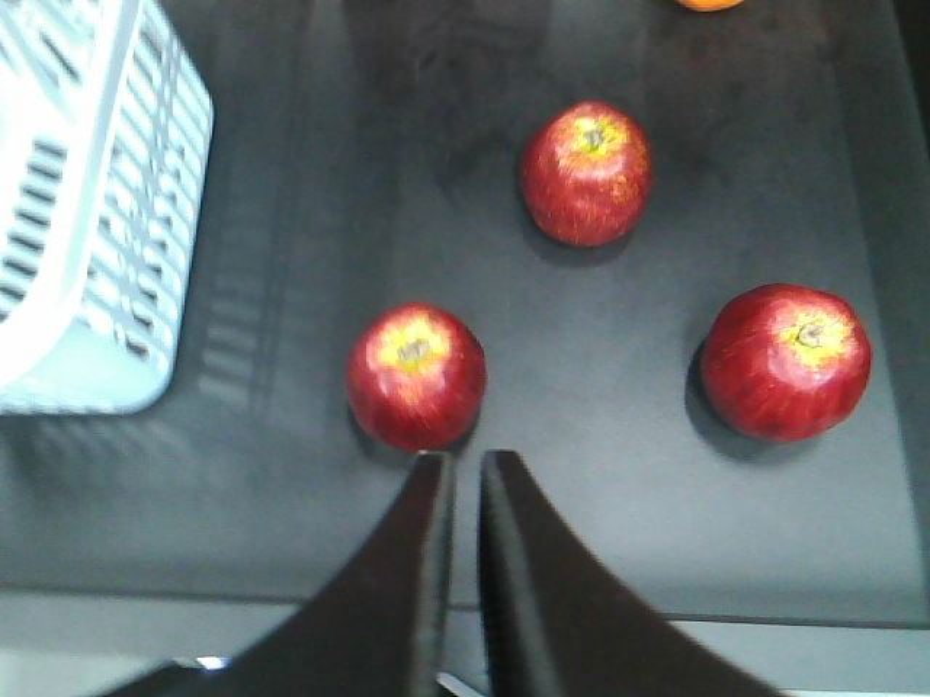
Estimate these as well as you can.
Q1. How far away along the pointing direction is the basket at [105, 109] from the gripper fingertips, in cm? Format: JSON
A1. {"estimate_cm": 24.8}

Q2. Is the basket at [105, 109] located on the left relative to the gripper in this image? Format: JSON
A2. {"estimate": true}

